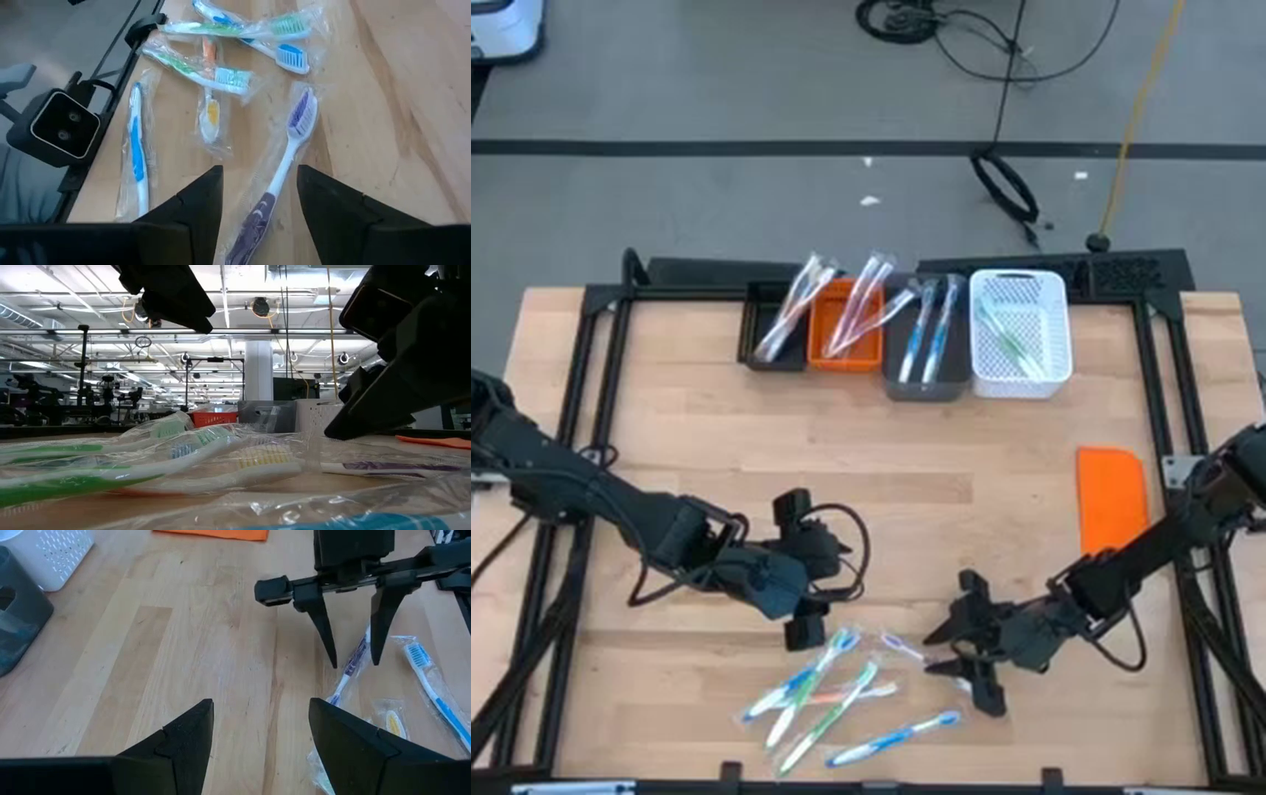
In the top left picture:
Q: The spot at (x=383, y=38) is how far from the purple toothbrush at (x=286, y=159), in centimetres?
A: around 11.6 centimetres
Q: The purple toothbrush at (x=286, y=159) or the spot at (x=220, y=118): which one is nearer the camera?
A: the purple toothbrush at (x=286, y=159)
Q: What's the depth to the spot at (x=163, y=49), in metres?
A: around 0.264 metres
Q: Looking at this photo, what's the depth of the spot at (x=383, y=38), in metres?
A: around 0.169 metres
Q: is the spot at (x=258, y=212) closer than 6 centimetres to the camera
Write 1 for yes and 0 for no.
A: 0
